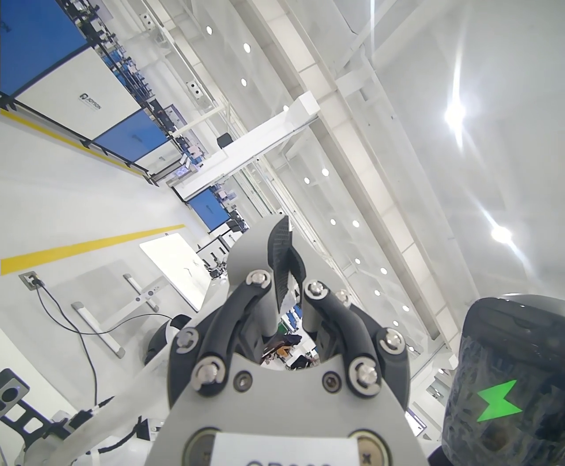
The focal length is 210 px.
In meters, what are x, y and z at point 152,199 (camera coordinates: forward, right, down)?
(4.493, -2.961, -0.725)

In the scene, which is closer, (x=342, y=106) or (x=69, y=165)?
(x=69, y=165)

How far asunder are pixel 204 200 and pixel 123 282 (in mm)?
6092

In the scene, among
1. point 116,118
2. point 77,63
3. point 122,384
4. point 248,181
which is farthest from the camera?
point 248,181

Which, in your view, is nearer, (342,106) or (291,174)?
(342,106)

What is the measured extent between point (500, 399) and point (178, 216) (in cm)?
626.8

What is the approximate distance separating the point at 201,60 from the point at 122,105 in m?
7.297

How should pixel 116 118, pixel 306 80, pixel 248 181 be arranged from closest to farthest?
pixel 116 118 < pixel 306 80 < pixel 248 181

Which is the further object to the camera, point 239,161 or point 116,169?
point 239,161

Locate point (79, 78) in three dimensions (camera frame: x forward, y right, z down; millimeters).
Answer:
(2098, -2313, -1703)

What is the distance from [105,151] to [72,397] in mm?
3942

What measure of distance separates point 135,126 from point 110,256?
2582 mm

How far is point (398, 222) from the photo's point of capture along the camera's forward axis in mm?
8115

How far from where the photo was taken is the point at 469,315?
0.885 ft

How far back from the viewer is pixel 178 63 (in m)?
7.519

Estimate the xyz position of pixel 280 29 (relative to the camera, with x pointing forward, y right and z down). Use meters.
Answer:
(6.856, -0.310, -6.974)

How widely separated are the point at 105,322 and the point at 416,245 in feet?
30.015

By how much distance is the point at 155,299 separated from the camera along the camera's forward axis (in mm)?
2263

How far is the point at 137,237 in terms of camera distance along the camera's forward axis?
2801 mm

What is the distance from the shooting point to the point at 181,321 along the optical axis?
188.3cm

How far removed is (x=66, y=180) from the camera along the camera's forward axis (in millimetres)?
2141

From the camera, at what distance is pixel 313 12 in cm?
667.9

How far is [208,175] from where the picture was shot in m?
7.318
